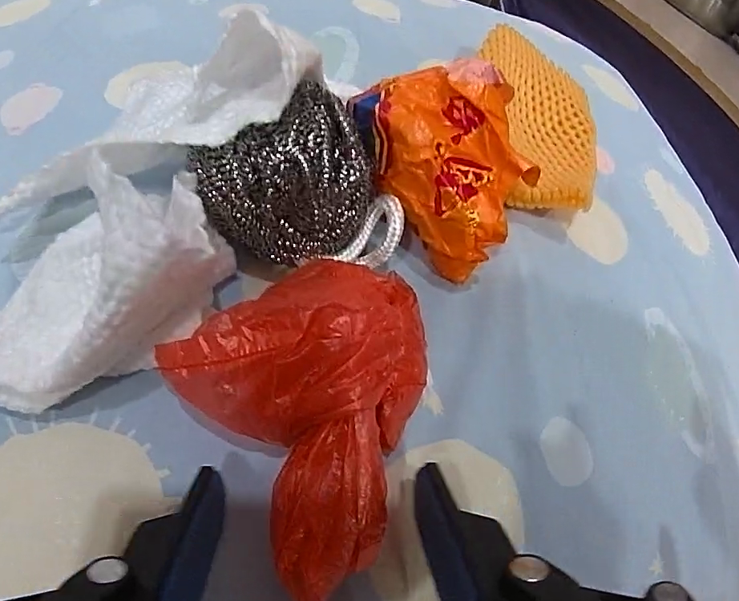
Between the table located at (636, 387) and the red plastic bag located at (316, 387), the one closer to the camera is the red plastic bag.
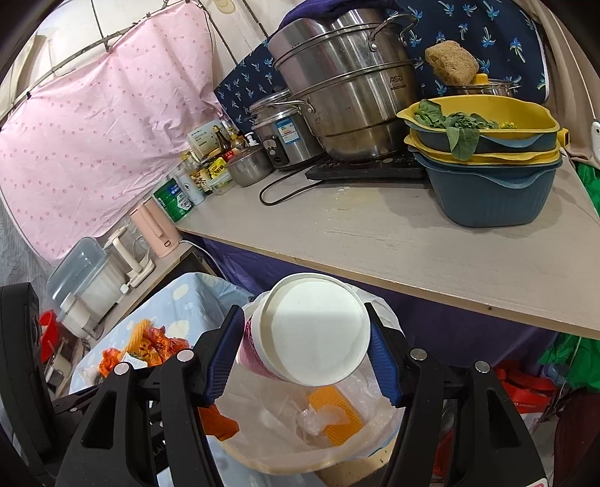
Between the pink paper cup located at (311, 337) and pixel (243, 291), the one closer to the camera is the pink paper cup located at (311, 337).
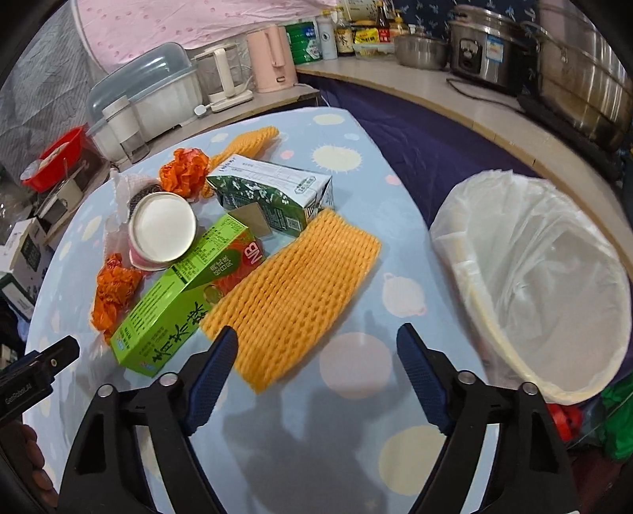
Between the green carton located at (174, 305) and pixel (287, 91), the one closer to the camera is the green carton located at (174, 305).
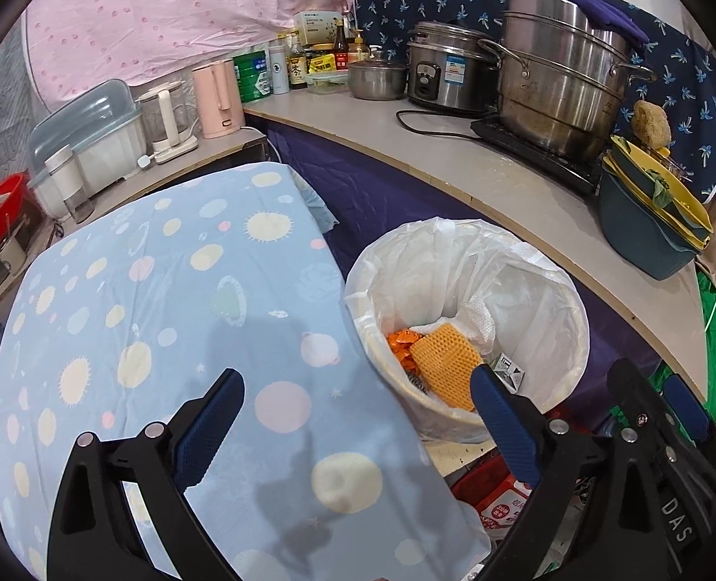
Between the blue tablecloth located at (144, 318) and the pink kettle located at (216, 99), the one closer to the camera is the blue tablecloth.
